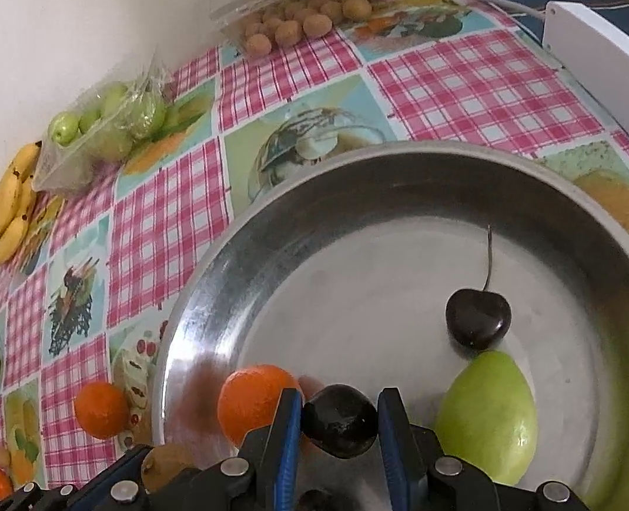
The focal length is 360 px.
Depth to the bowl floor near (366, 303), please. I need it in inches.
Looks like 6.7 in.

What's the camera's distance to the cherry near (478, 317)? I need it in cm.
Roughly 12.9 cm.

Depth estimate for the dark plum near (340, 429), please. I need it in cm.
Its depth is about 10.5 cm.

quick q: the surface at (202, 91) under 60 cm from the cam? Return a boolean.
True

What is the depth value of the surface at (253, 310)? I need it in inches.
I'd say 7.3 in.

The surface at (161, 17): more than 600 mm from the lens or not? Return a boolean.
False

